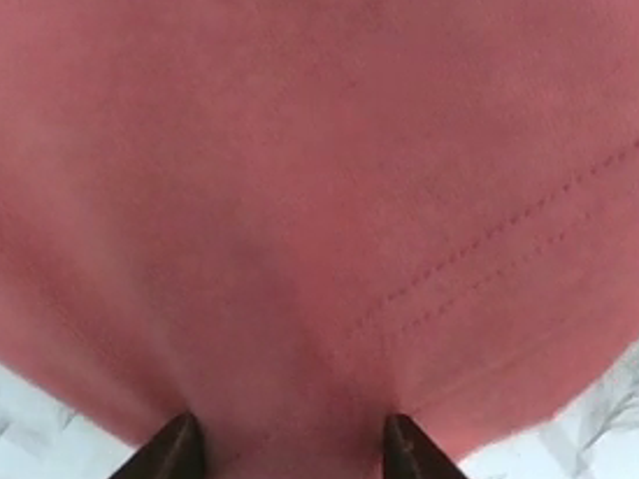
### The red t-shirt seen at (298, 94) — depth?
~12.2 cm.

### Can you tell me whether point (630, 303) or point (375, 5) is closer to the camera?
Point (375, 5).

### Could you estimate how far point (124, 396) is from the camera?
~14.1 cm.

### How far away does point (512, 143) sit from the point where this was shot?
~13.0 cm.

### How far is point (530, 326) from me, looking through this camera?
~14.4 cm.

### the depth at point (31, 273)?
~12.8 cm.

